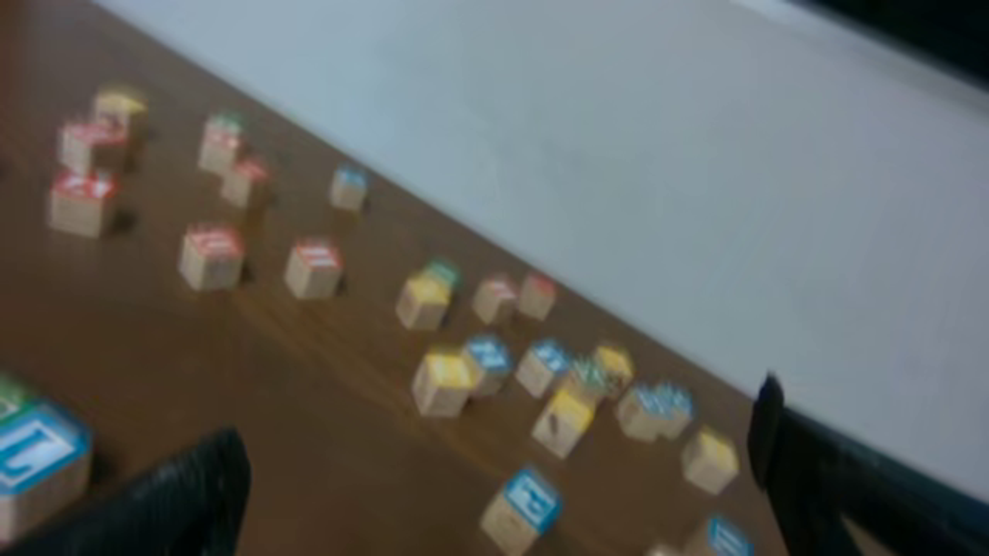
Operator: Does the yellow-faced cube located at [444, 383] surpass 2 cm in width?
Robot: Yep.
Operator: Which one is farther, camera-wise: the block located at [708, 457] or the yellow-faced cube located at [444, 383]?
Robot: The block.
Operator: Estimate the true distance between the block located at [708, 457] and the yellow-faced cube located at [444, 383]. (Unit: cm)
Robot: 23.4 cm.
